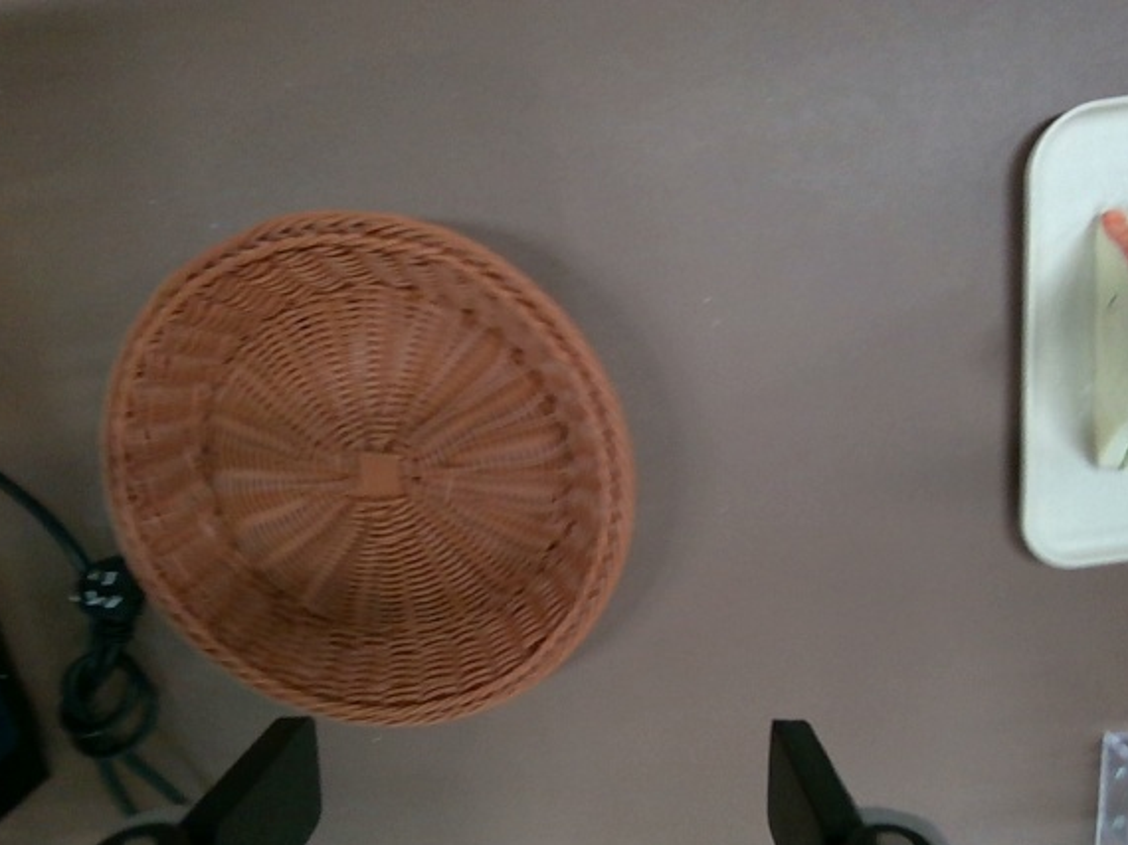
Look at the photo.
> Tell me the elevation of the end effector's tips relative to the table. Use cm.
About 31.6 centimetres
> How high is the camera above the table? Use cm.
About 45.8 centimetres
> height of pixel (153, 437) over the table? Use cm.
About 4.0 centimetres
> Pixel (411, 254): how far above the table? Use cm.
About 4.9 centimetres
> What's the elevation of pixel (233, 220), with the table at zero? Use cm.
About 0.0 centimetres
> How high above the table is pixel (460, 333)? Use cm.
About 1.6 centimetres
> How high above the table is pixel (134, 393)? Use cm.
About 5.3 centimetres
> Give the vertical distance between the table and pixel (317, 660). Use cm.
About 3.2 centimetres
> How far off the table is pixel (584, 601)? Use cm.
About 5.8 centimetres
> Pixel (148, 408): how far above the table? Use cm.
About 4.5 centimetres
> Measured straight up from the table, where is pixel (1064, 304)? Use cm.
About 0.0 centimetres
